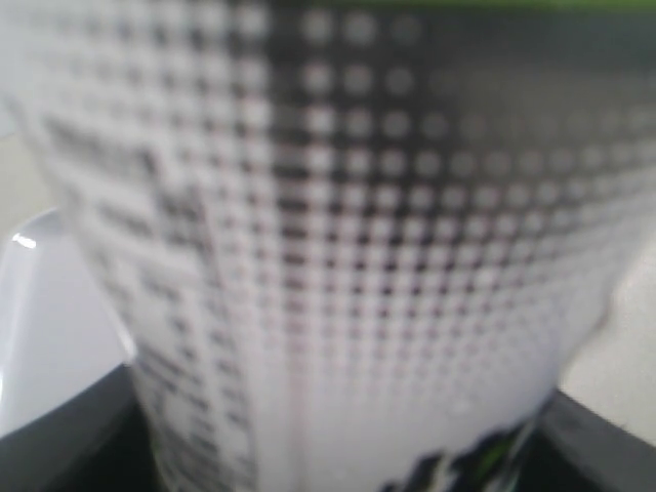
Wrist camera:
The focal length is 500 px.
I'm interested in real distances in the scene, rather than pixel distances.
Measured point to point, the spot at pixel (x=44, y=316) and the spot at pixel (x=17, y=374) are 32 millimeters apart.
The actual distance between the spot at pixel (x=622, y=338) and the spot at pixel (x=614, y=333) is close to 3 millimeters.
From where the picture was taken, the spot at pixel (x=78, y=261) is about 248 millimeters away.
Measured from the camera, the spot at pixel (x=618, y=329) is 177 millimeters away.
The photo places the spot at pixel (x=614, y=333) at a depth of 176 millimeters.
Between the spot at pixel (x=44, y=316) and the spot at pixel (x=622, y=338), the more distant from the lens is the spot at pixel (x=44, y=316).
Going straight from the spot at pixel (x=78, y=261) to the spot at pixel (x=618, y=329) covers 234 millimeters.
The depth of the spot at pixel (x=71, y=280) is 235 millimeters.
